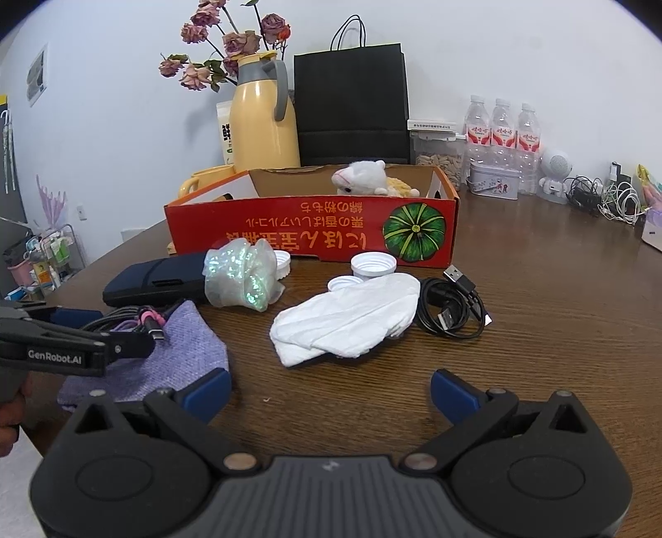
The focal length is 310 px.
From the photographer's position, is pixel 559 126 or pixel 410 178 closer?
pixel 410 178

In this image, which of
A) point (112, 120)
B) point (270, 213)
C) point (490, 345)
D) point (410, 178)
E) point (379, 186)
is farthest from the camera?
point (112, 120)

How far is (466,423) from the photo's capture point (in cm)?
7.0

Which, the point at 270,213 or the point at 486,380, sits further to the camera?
the point at 270,213

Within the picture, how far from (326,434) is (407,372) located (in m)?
0.065

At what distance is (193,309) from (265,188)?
0.359 meters

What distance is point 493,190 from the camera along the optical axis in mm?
547

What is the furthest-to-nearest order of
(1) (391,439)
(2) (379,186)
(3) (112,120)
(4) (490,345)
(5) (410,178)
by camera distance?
1. (3) (112,120)
2. (5) (410,178)
3. (2) (379,186)
4. (4) (490,345)
5. (1) (391,439)

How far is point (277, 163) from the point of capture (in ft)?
1.835

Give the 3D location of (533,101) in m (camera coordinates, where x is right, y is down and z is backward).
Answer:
(0.484, -0.474, -0.506)

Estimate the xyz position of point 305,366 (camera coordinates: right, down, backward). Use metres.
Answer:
(-0.017, 0.043, -0.193)

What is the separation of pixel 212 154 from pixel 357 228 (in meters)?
0.791

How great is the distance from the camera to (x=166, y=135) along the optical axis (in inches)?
33.45

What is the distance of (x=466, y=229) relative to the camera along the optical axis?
389 millimetres

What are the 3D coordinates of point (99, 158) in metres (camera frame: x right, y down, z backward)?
(-1.051, -0.631, -0.982)

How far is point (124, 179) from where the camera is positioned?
39.43 inches

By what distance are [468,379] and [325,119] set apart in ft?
2.082

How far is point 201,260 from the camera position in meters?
0.266

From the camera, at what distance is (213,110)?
76.6cm

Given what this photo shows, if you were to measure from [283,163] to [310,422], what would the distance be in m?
0.537

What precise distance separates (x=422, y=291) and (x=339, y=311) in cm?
6.4

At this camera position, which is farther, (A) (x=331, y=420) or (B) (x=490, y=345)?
(B) (x=490, y=345)

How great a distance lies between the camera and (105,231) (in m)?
1.202
